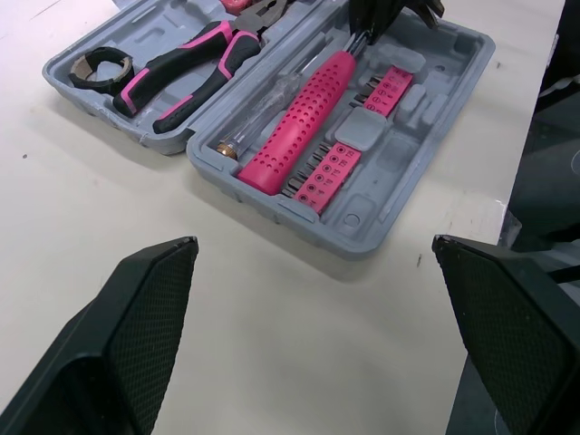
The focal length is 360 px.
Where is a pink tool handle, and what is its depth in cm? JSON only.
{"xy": [266, 172], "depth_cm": 18.4}
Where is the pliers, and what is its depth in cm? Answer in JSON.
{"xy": [234, 40], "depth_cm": 24.4}
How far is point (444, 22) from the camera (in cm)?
24.9
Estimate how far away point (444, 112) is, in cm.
21.0
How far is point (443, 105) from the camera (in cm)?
21.6
